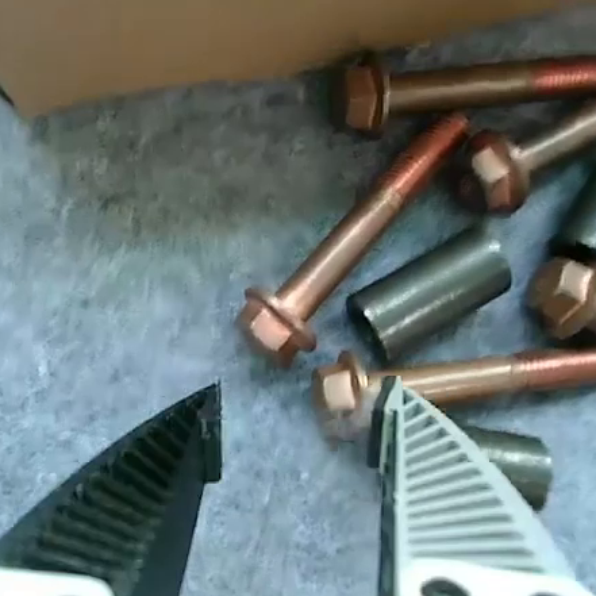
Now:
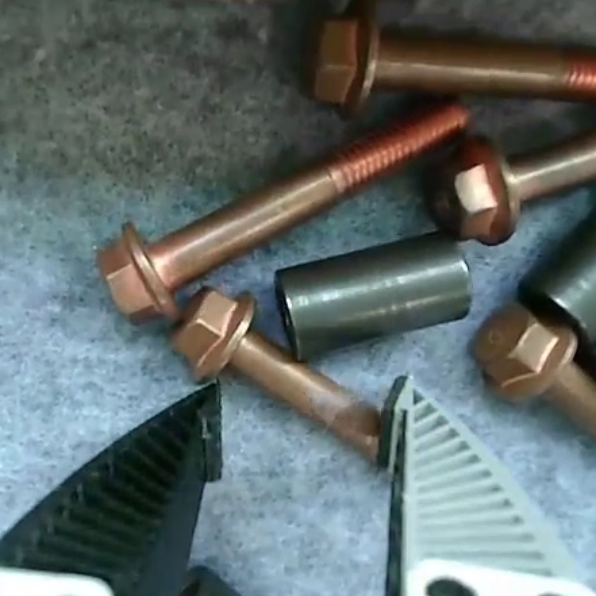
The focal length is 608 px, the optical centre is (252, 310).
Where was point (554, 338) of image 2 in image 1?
[589, 270]
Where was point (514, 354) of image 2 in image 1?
[559, 290]
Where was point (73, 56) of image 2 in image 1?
[166, 138]
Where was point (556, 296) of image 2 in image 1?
[582, 239]
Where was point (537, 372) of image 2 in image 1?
[583, 300]
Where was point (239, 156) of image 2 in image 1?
[300, 187]
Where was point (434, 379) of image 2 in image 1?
[498, 340]
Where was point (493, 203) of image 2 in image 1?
[507, 171]
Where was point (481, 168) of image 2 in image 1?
[490, 147]
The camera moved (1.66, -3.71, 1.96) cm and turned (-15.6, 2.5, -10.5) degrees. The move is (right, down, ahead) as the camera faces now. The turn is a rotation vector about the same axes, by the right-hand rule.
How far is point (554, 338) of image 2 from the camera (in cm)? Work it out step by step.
Same point in image 1: (589, 270)
Lens distortion: small
Without the rotation = (589, 270) rotated by (15.6, -2.5, 10.5) degrees = (585, 163)
Disparity in y = 163 − 338 = -175 px
Pixels from centre = 163 − 310 = -147 px
Depth = (focal length × move down − pixels from centre × move ahead) ÷ disparity = (608 × (-3.71) − (-147) × 1.96) ÷ (-175) = (-2255.68 − (-288.12)) ÷ (-175) = -1967.56 ÷ (-175) = 11.2 cm
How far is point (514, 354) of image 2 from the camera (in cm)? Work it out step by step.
Same point in image 1: (559, 290)
Lens distortion: small
Without the rotation = (559, 290) rotated by (15.6, -2.5, 10.5) degrees = (550, 178)
Disparity in y = 178 − 354 = -176 px
Pixels from centre = 178 − 310 = -132 px
Depth = (focal length × move down − pixels from centre × move ahead) ÷ disparity = (608 × (-3.71) − (-132) × 1.96) ÷ (-176) = (-2255.68 − (-258.72)) ÷ (-176) = -1996.96 ÷ (-176) = 11.3 cm
